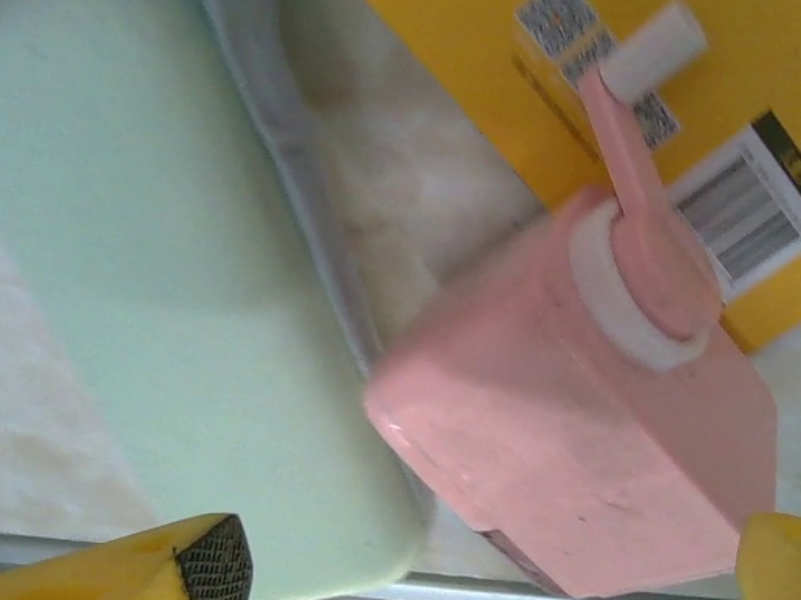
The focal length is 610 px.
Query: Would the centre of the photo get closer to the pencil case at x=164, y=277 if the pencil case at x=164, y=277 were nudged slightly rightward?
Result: yes
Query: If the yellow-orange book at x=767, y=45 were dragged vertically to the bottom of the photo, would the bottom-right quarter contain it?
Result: yes
